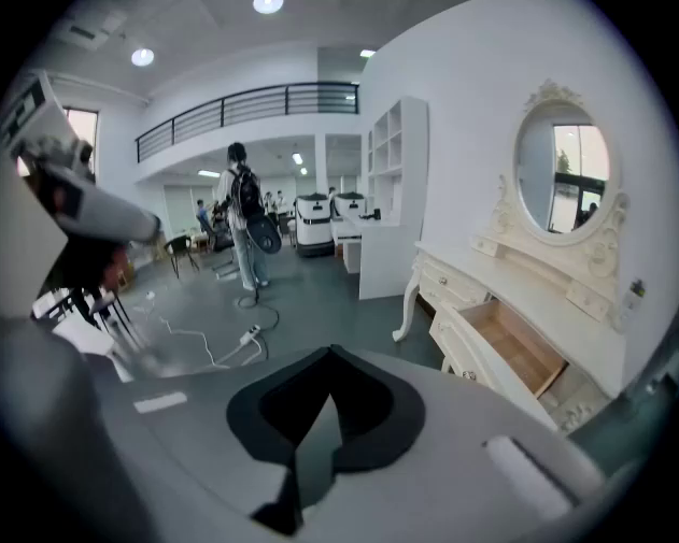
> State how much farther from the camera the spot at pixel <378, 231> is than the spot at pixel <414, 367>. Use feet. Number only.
4.1
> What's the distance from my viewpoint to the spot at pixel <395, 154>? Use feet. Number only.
4.1
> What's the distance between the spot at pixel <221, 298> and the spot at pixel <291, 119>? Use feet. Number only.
10.7
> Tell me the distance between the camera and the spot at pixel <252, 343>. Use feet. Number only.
3.7
